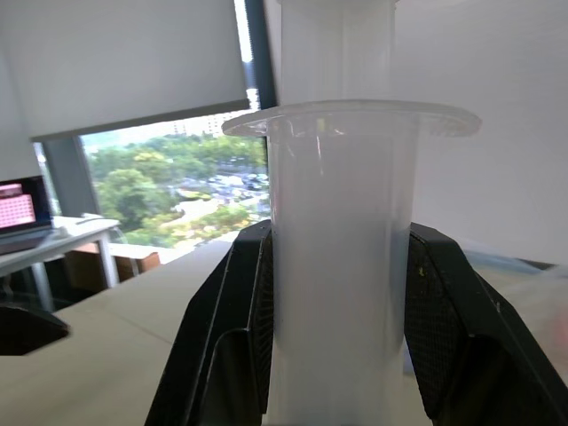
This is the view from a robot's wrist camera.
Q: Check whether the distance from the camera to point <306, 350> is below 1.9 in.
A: No.
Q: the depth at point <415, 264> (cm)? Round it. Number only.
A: 8
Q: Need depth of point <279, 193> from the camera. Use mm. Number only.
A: 83
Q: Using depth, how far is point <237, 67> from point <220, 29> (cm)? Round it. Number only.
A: 10
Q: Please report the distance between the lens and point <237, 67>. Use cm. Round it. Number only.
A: 86
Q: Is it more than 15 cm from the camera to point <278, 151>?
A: No.
